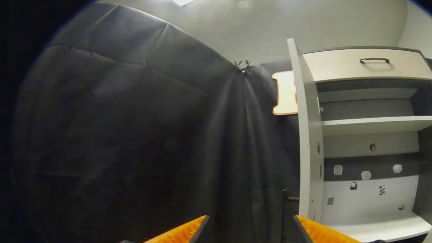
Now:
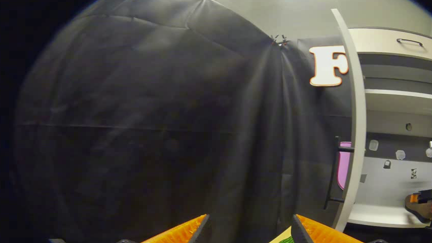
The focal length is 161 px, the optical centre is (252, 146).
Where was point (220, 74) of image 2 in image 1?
[180, 114]
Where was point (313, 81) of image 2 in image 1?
[275, 110]
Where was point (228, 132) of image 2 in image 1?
[192, 171]
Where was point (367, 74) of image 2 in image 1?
[328, 100]
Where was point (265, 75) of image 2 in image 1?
[227, 107]
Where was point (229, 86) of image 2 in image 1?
[190, 125]
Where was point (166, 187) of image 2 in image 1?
[139, 228]
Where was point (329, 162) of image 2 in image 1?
[296, 187]
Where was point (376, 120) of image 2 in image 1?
[338, 145]
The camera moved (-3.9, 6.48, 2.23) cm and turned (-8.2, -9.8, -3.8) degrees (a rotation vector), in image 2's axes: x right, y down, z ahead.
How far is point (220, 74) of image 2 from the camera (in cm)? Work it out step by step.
Match in image 1: (180, 114)
Lens distortion: too large to triangulate
Depth by eye ≈ 49.1 cm
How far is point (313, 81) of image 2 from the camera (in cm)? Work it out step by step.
Match in image 1: (275, 110)
Lens distortion: too large to triangulate
Depth by eye ≈ 79.4 cm
